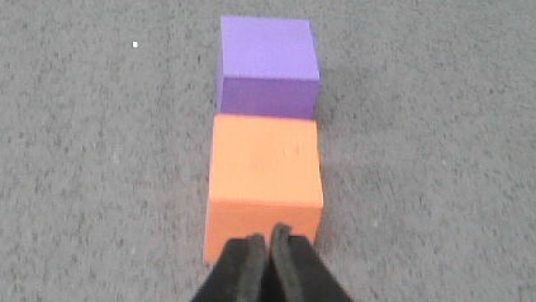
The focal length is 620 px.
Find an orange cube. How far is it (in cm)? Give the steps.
Position in the image: (266, 175)
Endpoints: (209, 187), (321, 194)
Size in pixels = √((321 - 209)² + (194 - 187)²) = 112 px
Physical size ≈ 5.8 cm
Distance from the camera = focal length · physical size / size in pixels = 620 · 5.8 / 112 = 32.1 cm
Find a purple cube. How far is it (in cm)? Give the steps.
Position in the image: (269, 76)
Endpoints: (219, 64), (318, 70)
Size in pixels = √((318 - 219)² + (70 - 64)²) = 99 px
Physical size ≈ 6.3 cm
Distance from the camera = focal length · physical size / size in pixels = 620 · 6.3 / 99 = 39.5 cm
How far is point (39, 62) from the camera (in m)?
0.452
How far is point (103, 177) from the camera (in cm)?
38.9
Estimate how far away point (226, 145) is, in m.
0.336
